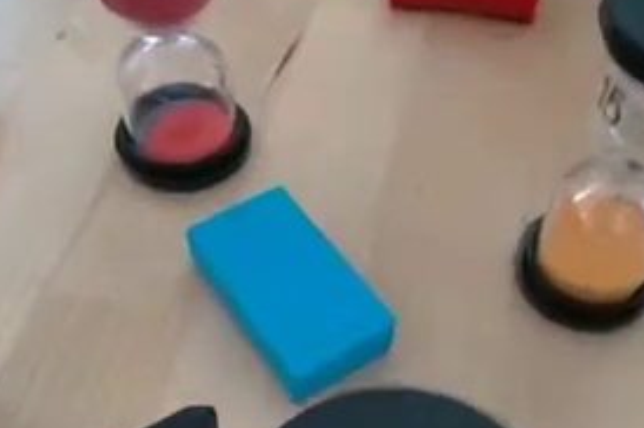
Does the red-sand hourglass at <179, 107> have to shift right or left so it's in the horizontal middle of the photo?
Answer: Right
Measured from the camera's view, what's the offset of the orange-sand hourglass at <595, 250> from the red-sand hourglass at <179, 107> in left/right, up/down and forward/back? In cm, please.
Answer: Right 13.1 centimetres / down 4.9 centimetres / back 2.4 centimetres
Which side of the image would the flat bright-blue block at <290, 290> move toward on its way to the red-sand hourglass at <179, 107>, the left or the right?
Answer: Left
